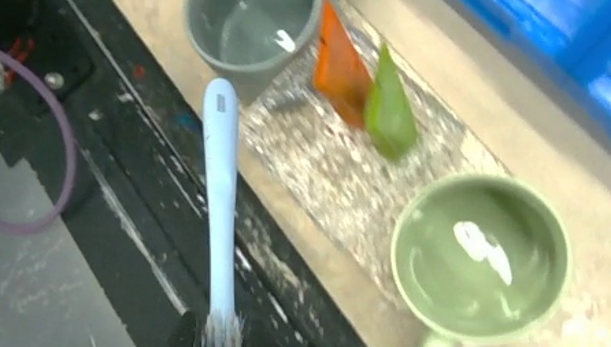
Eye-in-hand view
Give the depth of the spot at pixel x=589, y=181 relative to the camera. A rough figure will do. The distance between the lens and the spot at pixel x=589, y=181 is 41 centimetres.
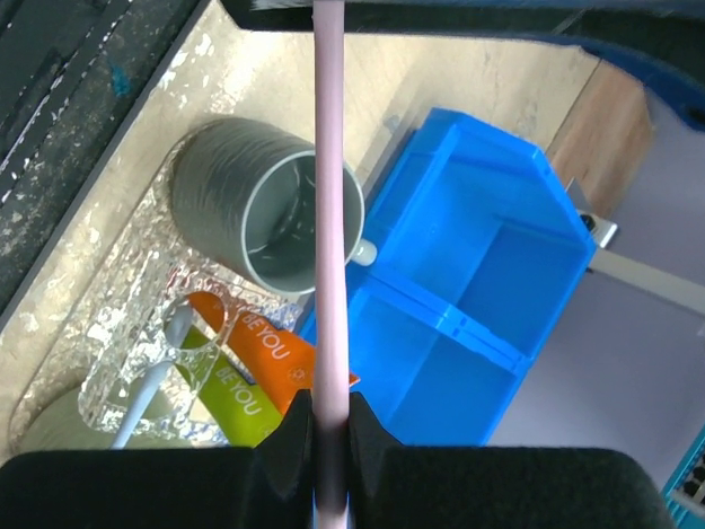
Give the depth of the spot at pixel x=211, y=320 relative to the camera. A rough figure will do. The distance between the lens and the spot at pixel x=211, y=320 is 28 centimetres.
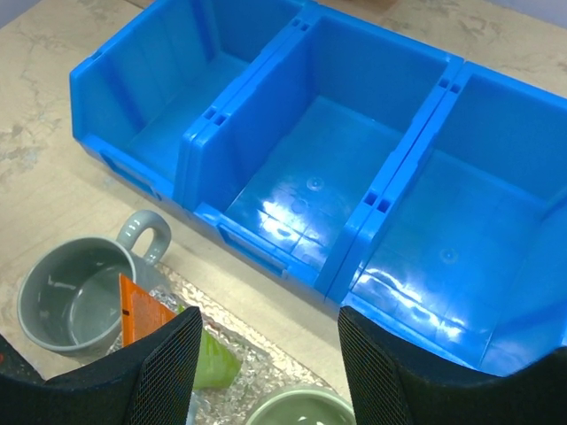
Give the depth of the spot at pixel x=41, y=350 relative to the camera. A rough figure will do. The distance between the lens and the spot at pixel x=41, y=350 is 35 centimetres.
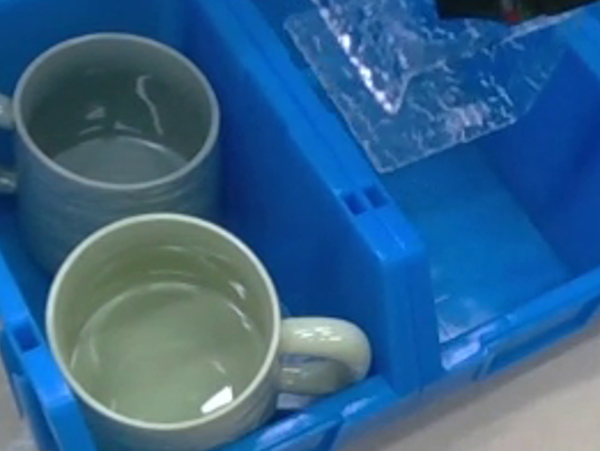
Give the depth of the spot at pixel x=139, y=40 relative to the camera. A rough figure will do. The distance between the lens and the spot at pixel x=139, y=40 is 48 centimetres.
